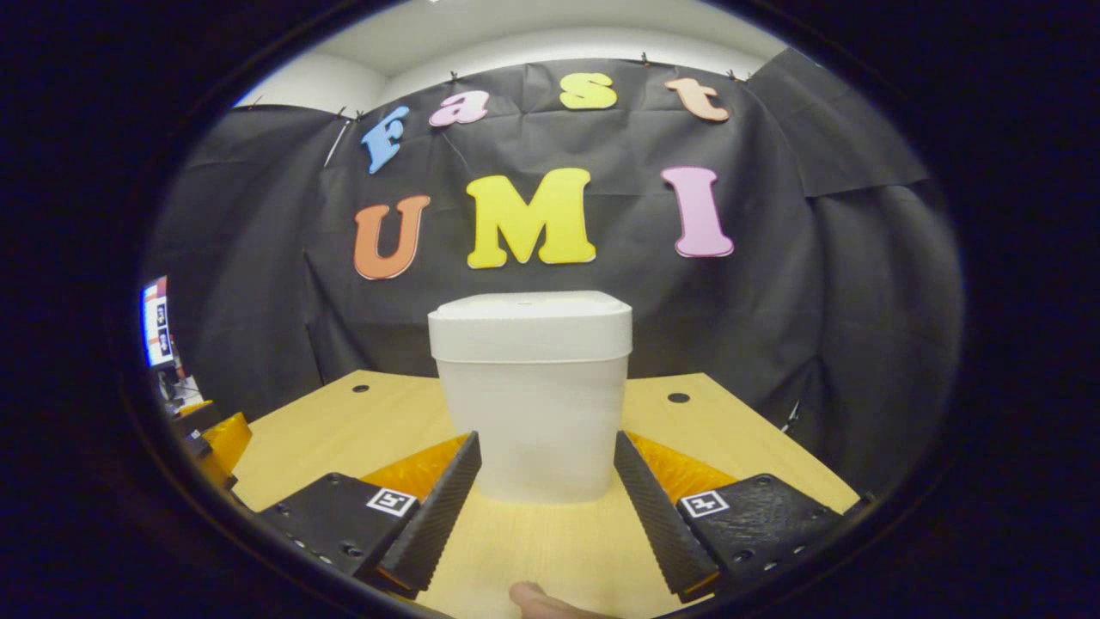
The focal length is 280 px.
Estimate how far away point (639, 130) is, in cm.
61.5
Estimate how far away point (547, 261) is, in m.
0.703
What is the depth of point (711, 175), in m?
0.581
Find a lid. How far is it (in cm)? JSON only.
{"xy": [513, 327], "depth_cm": 22.9}
